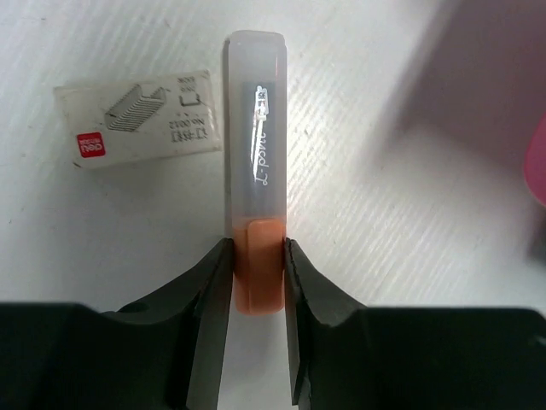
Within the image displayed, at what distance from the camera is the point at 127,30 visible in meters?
0.129

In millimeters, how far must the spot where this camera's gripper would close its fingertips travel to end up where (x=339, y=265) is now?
44

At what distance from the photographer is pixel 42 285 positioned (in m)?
0.140

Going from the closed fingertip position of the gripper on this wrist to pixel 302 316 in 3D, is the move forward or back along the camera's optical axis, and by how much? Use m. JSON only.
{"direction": "back", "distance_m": 0.076}

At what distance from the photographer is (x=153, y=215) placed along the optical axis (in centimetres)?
14.4

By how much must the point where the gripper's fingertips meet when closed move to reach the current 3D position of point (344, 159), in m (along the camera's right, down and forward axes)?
(0.039, -0.040, 0.006)

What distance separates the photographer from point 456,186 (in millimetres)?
171

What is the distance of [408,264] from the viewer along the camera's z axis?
174 millimetres

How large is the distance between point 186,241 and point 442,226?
129 mm

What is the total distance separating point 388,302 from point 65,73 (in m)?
0.180

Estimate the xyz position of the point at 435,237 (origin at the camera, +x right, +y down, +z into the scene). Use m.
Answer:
(0.085, 0.015, 0.174)

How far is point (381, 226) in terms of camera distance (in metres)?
0.166

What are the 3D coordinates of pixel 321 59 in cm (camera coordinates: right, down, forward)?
(2.1, -6.6, 14.5)

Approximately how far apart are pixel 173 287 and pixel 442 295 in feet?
0.502

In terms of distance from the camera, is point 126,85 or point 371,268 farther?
point 371,268

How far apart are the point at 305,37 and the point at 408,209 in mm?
95

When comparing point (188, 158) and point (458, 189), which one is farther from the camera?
point (458, 189)

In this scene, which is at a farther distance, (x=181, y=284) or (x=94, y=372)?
(x=181, y=284)

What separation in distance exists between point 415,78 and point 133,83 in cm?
12.3

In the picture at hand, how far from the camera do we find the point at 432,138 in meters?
0.163

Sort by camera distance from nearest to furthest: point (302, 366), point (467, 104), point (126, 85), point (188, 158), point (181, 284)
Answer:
point (302, 366), point (181, 284), point (126, 85), point (188, 158), point (467, 104)

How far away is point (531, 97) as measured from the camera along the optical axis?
0.169 meters

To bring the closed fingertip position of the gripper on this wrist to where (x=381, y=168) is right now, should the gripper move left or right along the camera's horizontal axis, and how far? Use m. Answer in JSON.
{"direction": "right", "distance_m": 0.058}

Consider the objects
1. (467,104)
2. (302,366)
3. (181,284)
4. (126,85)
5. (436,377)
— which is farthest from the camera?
(467,104)

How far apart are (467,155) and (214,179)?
0.418 ft

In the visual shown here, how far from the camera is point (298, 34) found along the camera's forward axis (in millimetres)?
141

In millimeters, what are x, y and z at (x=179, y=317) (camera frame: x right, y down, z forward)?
(-18, 21, 64)
